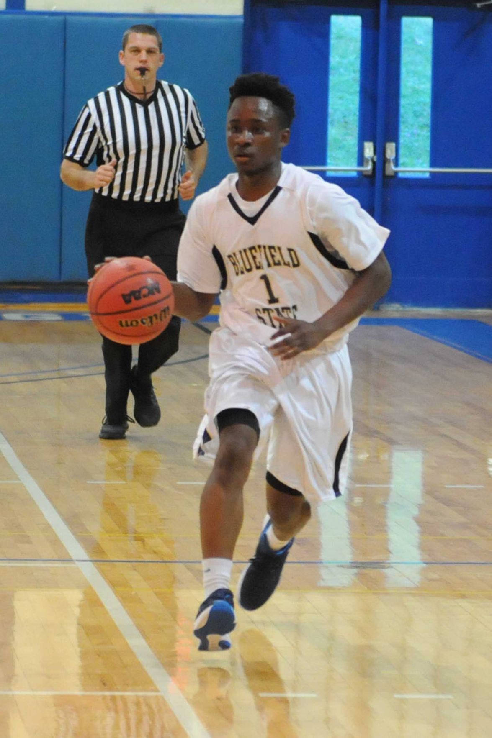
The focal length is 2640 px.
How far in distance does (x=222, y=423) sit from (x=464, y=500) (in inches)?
151

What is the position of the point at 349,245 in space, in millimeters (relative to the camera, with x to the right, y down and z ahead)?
(292, -348, 7415)

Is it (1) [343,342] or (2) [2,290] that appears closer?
(1) [343,342]

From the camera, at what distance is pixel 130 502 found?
10720 mm

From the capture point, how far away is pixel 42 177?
23.4 meters

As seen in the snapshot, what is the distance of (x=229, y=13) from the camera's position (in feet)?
77.8

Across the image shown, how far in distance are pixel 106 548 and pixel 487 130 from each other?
600 inches

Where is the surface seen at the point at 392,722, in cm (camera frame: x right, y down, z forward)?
(36, 86, 642)

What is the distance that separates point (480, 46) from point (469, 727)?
58.8ft

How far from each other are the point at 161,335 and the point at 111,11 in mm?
11045

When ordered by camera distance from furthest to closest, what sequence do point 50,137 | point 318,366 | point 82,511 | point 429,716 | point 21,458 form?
point 50,137 > point 21,458 > point 82,511 > point 318,366 > point 429,716

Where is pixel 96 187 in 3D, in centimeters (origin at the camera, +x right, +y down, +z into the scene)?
(-71, -86, 1253)

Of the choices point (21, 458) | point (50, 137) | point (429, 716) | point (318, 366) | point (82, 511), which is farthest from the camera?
point (50, 137)

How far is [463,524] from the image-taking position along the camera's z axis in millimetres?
10286

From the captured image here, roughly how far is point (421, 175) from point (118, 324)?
1667cm

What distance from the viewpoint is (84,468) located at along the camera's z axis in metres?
11.9

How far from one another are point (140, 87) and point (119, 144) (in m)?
0.32

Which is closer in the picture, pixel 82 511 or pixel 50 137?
pixel 82 511

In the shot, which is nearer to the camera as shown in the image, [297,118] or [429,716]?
[429,716]

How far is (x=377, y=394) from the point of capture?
15814 millimetres

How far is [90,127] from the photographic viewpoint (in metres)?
13.0

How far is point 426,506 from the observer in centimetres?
1083

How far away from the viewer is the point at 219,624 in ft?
22.8
